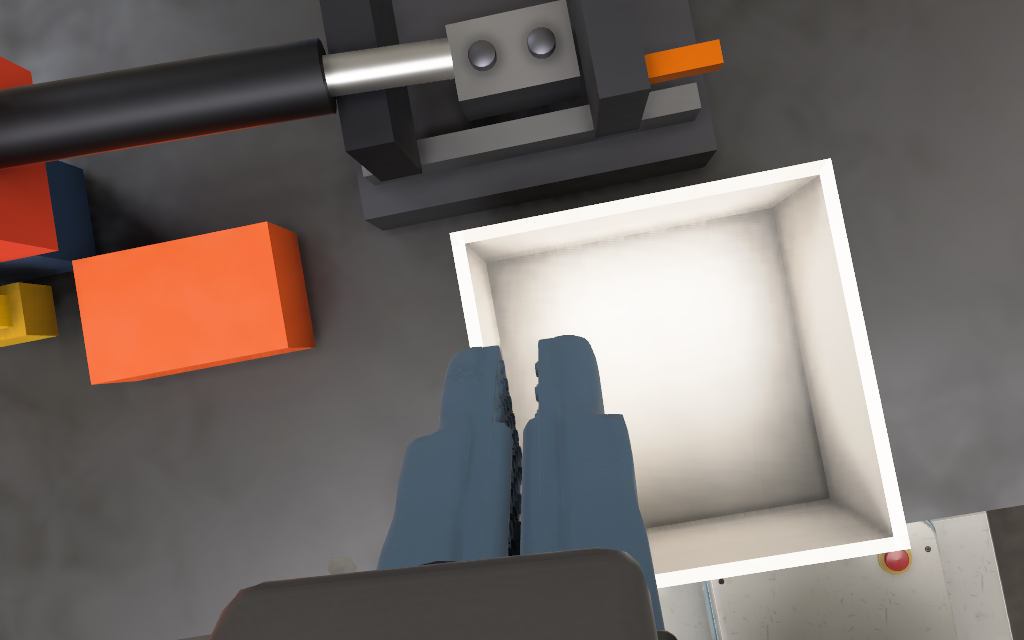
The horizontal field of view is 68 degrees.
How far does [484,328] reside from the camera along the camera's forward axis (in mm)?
420

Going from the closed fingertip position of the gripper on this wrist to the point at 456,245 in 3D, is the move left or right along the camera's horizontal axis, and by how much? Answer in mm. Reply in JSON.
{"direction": "left", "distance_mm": 33}

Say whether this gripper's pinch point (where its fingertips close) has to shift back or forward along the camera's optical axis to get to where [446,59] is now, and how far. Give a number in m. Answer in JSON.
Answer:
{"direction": "forward", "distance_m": 0.208}

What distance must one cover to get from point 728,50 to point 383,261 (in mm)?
270

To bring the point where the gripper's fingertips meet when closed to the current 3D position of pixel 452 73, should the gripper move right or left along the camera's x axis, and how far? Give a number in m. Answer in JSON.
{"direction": "left", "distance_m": 0.033}

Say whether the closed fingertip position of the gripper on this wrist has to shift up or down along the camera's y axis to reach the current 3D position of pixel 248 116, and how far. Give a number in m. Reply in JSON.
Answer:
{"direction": "up", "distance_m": 0.113}

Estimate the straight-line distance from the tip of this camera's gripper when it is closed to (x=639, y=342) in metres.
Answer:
0.34

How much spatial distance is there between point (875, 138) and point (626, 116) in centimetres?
19.6

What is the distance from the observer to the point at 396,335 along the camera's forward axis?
515 mm

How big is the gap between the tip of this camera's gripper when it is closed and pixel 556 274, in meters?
0.34

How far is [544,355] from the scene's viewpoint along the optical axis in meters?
0.14

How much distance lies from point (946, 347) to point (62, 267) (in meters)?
0.59

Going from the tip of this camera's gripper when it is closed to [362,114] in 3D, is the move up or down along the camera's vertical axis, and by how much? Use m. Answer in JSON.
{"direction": "up", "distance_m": 0.119}

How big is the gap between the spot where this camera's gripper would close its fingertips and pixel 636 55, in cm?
26.1

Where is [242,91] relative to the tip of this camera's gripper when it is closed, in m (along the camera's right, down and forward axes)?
(-0.129, -0.122, 0.194)

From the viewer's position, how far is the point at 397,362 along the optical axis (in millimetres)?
514

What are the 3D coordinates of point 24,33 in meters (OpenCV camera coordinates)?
(-0.350, -0.206, 0.545)

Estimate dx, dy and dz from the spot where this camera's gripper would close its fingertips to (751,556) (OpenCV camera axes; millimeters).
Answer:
(119, 105, 231)

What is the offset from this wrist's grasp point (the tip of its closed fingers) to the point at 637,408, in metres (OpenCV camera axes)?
(0.077, 0.040, 0.328)

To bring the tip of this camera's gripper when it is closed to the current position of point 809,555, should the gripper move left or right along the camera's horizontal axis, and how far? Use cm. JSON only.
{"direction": "right", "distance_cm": 14.6}
